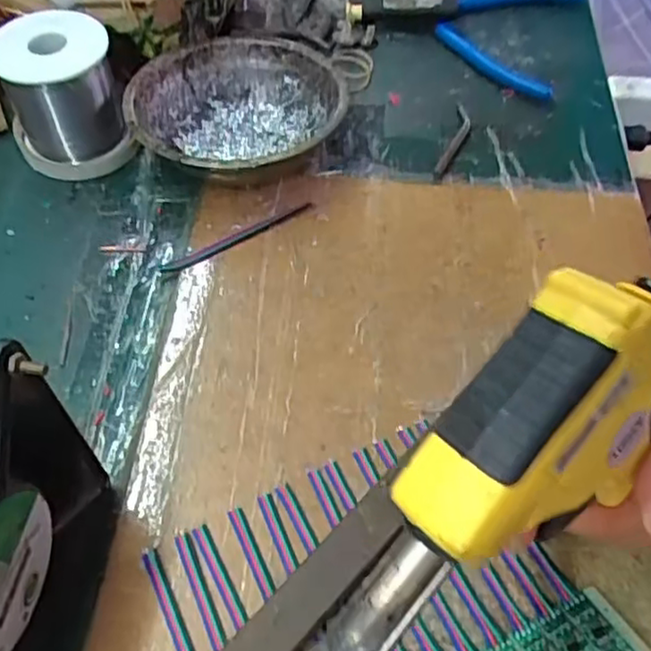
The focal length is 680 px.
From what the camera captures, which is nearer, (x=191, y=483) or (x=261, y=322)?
(x=191, y=483)

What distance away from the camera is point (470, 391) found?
0.178 m

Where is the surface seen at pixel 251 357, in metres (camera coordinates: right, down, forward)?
(-0.037, 0.016, 0.337)

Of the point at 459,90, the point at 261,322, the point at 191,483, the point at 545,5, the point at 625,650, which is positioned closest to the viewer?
the point at 625,650

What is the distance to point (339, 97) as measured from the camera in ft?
1.289

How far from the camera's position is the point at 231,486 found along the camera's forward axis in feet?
0.979

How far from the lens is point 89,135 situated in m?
0.408

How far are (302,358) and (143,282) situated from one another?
0.102 meters

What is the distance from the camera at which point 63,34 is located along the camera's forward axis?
384mm

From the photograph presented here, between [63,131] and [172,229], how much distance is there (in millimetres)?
90

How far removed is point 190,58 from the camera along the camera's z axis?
429 mm

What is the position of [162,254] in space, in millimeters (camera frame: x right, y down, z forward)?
(-91, -40, 380)

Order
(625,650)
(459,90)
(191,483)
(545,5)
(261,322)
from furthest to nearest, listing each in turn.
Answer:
1. (545,5)
2. (459,90)
3. (261,322)
4. (191,483)
5. (625,650)

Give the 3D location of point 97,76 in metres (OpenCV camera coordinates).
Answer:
(-0.134, -0.146, 0.398)

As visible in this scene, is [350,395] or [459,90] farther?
[459,90]

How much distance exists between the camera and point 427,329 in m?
0.353

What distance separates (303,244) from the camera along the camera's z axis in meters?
0.381

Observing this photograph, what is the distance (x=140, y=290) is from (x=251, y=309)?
0.063m

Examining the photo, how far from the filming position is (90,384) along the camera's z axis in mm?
333

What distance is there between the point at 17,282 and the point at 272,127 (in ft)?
0.598

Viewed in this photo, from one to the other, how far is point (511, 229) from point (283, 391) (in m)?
0.170

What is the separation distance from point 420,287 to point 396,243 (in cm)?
3.2

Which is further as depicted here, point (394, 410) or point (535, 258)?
point (535, 258)
